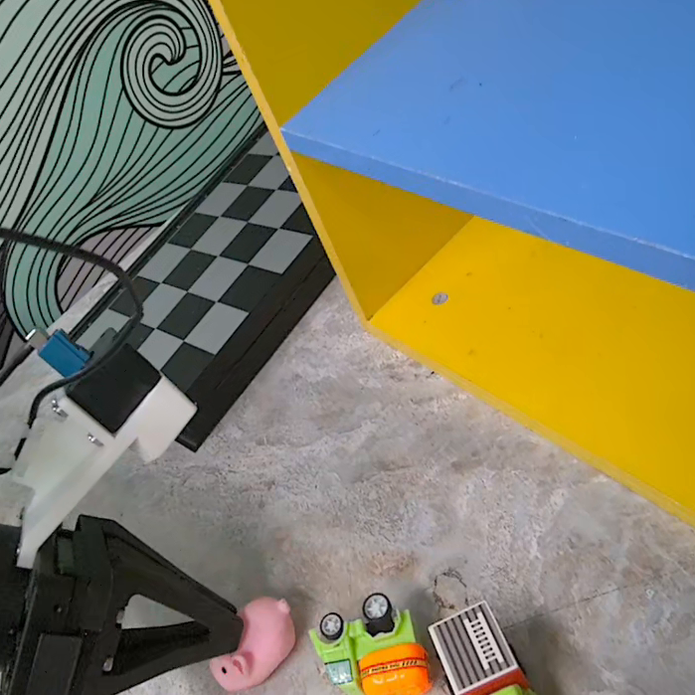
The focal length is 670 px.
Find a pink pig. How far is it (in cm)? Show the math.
Position in the image: (265, 647)
Endpoints: (230, 690), (285, 600)
Size in pixels = √((285 − 230)² + (690 − 600)²) = 105 px
Physical size ≈ 4.8 cm
Distance from the camera = focal length × physical size ÷ size in pixels = 670 × 4.8 ÷ 105 = 30.6 cm
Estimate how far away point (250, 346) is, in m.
0.441
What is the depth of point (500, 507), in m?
0.321
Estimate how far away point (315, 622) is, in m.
0.329
